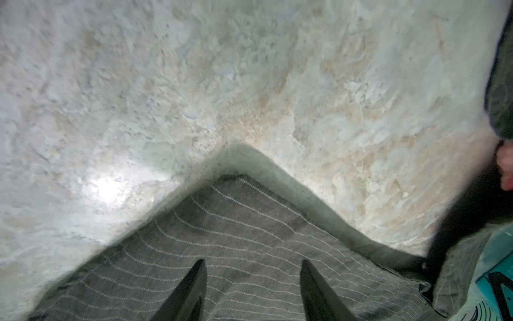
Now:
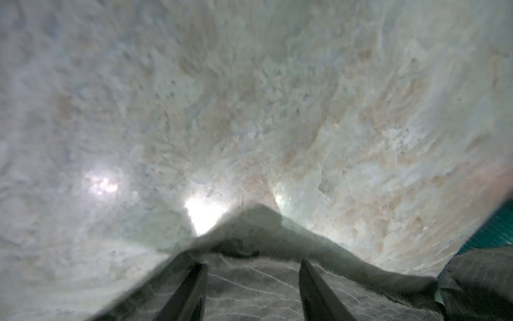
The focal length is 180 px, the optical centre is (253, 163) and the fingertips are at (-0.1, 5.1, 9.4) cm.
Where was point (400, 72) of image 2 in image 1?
[350, 29]
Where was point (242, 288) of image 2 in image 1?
[232, 237]
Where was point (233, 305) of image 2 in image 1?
[224, 253]
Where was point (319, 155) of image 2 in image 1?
[289, 101]
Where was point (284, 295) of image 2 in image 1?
[272, 250]
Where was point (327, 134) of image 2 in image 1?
[295, 81]
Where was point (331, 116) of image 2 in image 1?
[295, 65]
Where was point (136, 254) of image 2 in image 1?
[138, 183]
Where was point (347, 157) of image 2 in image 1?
[315, 106]
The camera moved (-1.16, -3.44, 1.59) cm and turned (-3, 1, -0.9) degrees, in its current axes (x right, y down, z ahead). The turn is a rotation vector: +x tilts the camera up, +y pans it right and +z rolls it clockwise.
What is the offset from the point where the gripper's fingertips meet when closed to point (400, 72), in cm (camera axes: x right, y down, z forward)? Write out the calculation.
In image 1: (350, 29)
Lens distortion: small
With the camera's turn undone = (350, 29) rotated by (3, -1, 0.9) degrees = (352, 17)
Parallax in y = 17 - 72 = -55 px
Pixels from centre = 17 - 163 = -146 px
Depth = (focal length * move down - pixels from centre * move ahead) / parallax = (180 * (-3.44) - (-146) * 1.59) / (-55) = (-619.2 - (-232.14)) / (-55) = -387.06 / (-55) = 7.0 cm
Right of the camera ≈ 5.8 cm
Down from the camera ≈ -3.3 cm
Offset = (right, down, depth) - fingertips = (5.8, -3.3, 7.0) - (-0.1, 5.1, 9.4) = (5.9, -8.4, -2.4) cm
Is that point where the fingertips would close? no
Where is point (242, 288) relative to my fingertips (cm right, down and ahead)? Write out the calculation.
In image 1: (232, 237)
Lens distortion: small
With the camera's turn undone = (232, 237) rotated by (3, -1, 0.9) degrees = (228, 226)
Parallax in y = 226 - 288 = -62 px
Pixels from centre = 226 - 163 = 63 px
Depth = (focal length * move down - pixels from centre * move ahead) / parallax = (180 * (-3.44) - 63 * 1.59) / (-62) = (-619.2 - 100.17) / (-62) = -719.37 / (-62) = 11.6 cm
Right of the camera ≈ -0.7 cm
Down from the camera ≈ 7.5 cm
Offset = (right, down, depth) - fingertips = (-0.7, 7.5, 11.6) - (-0.1, 5.1, 9.4) = (-0.6, 2.4, 2.2) cm
Is that point where the fingertips would close? no
